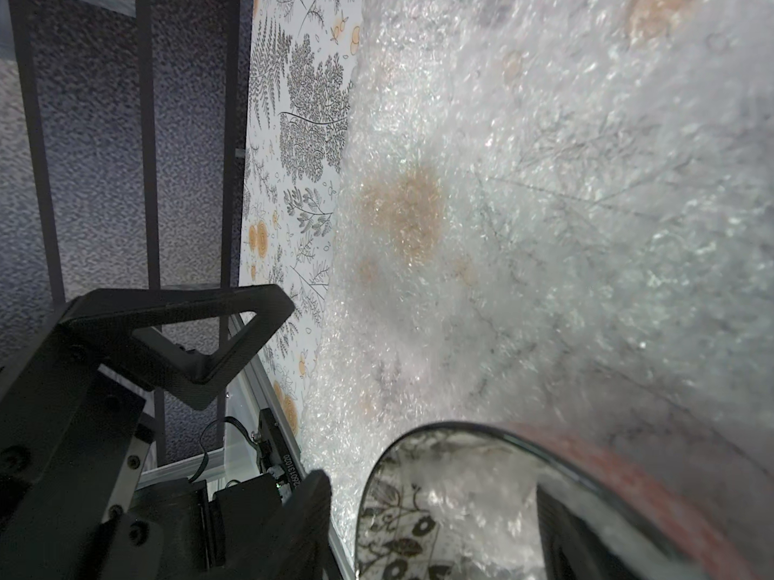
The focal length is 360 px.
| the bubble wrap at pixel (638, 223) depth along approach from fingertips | 3.8 cm |
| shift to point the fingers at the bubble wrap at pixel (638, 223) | 5.9 cm right / 5.5 cm up |
